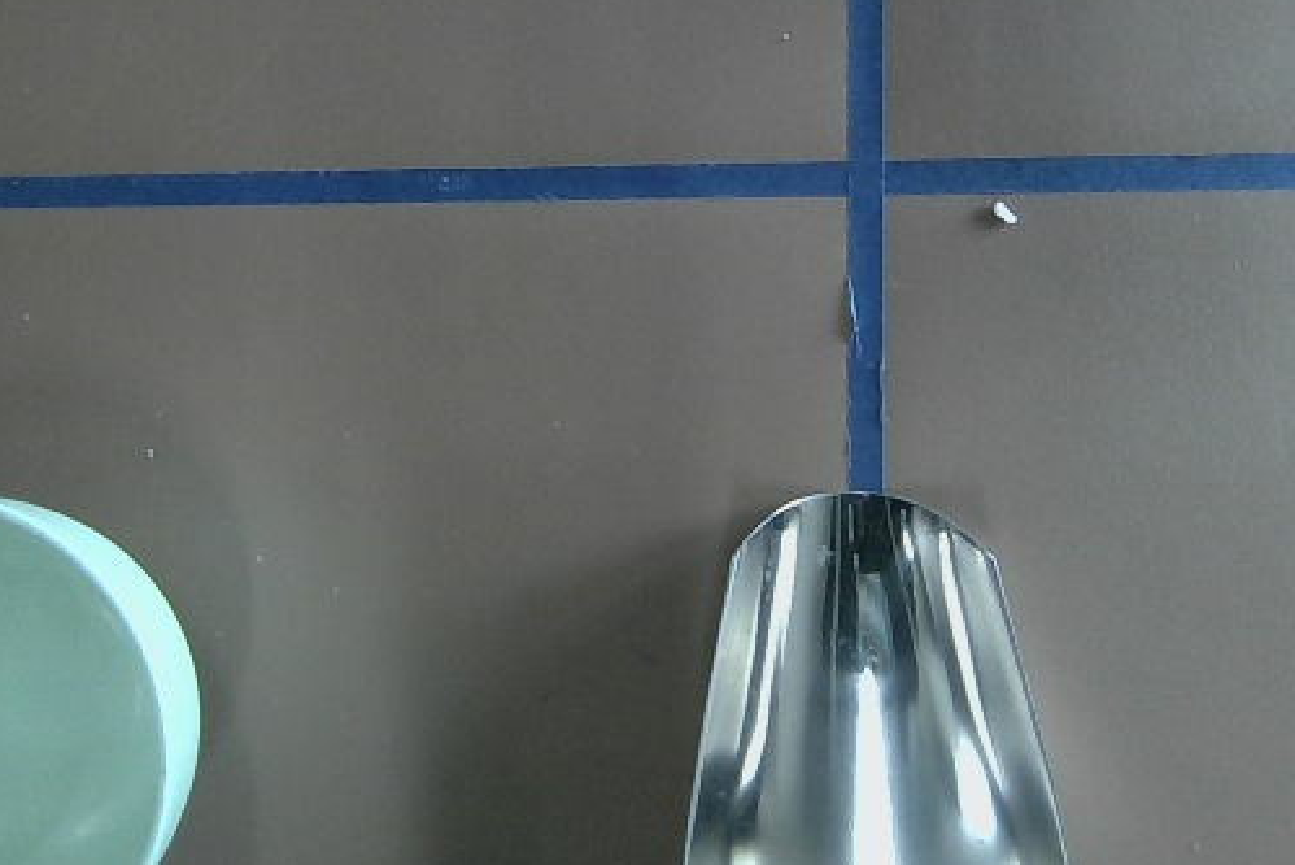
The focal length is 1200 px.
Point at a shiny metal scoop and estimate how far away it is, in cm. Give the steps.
Pixel: (873, 777)
Edge pixels: (707, 706), (1028, 706)
Apparent span = 1028 - 707 = 321 px
True span ~ 8.6 cm
Depth = focal length * true span / apparent span = 1200 * 8.6 / 321 = 32.1 cm
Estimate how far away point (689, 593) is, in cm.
34.7
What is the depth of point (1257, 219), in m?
0.330
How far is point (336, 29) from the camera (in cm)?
36.0
